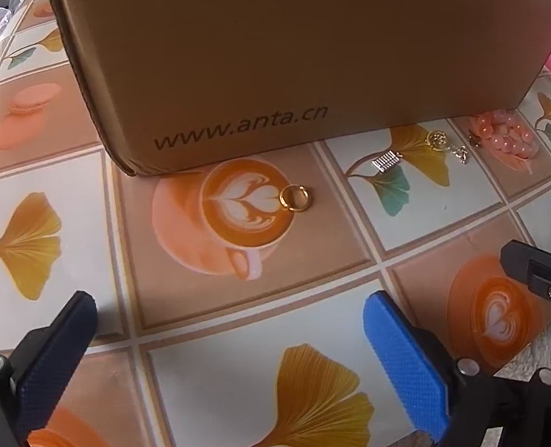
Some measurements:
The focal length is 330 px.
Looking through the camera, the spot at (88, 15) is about 0.065 m away.
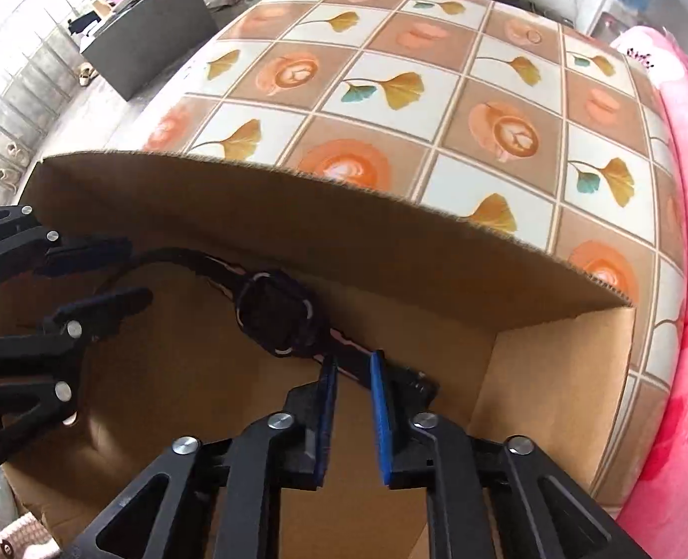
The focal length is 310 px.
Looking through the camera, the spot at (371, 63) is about 0.219 m away.
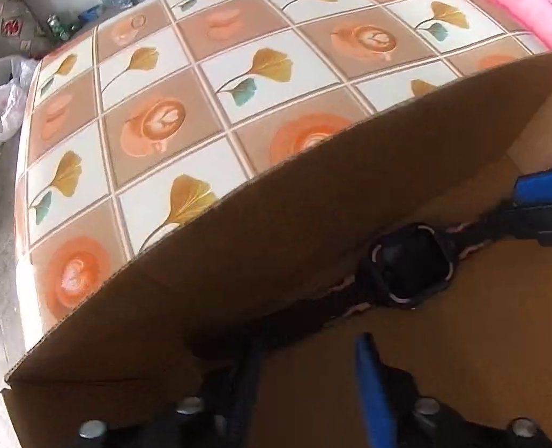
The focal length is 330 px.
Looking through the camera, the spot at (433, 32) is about 0.248 m away.
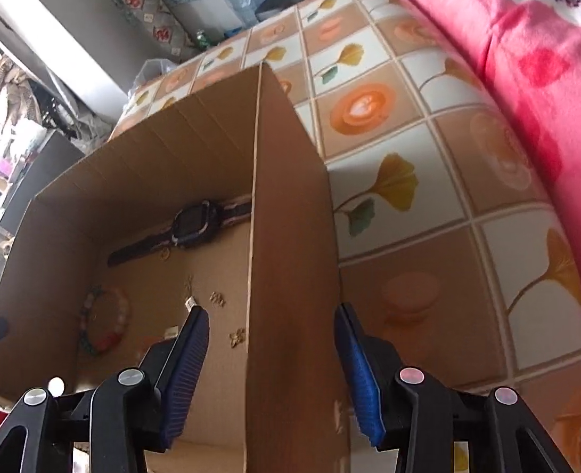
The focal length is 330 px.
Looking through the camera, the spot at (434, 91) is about 0.238 m away.
